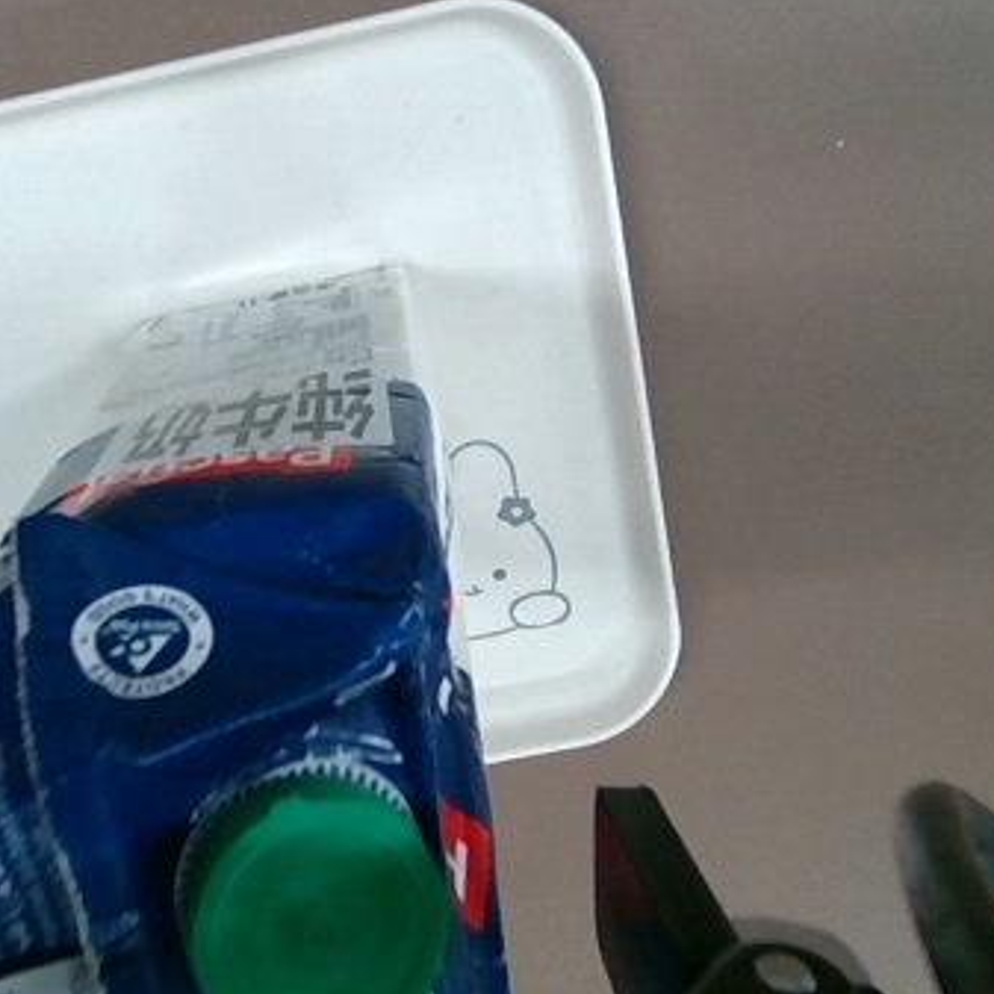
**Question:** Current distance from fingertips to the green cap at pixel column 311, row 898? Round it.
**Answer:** 4 cm

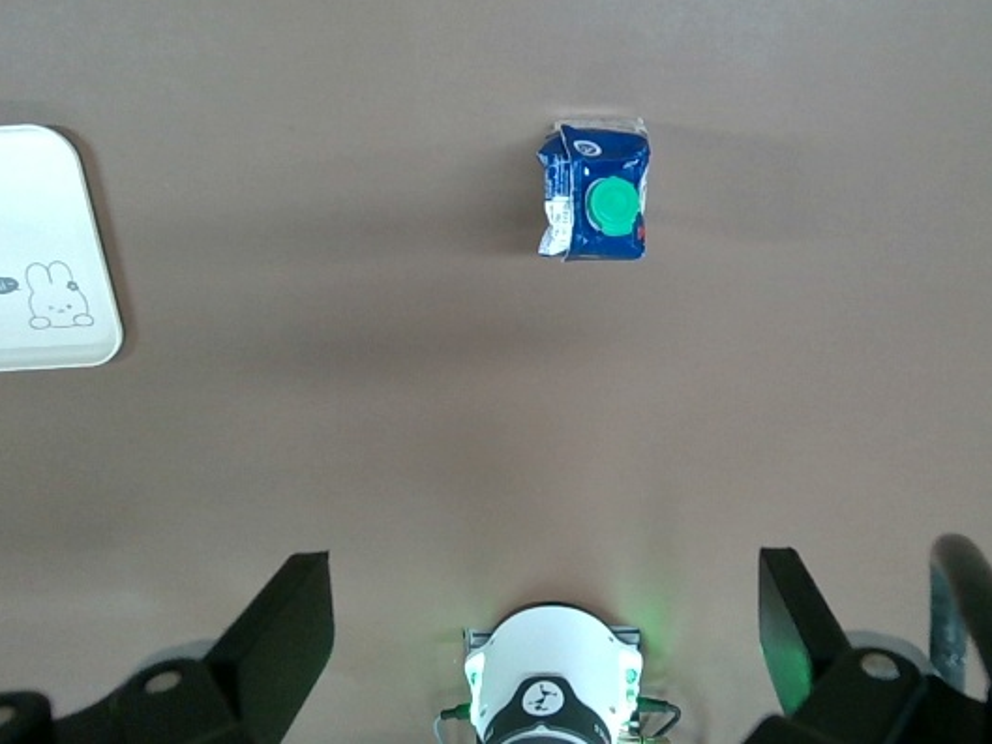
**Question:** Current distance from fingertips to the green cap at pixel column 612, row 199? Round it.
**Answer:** 30 cm

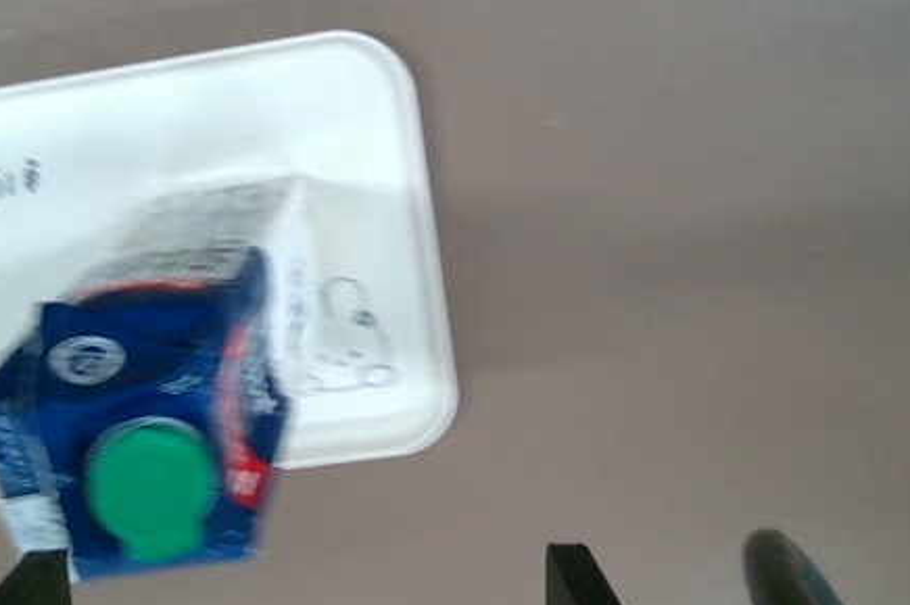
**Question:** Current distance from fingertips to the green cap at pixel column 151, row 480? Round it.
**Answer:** 7 cm

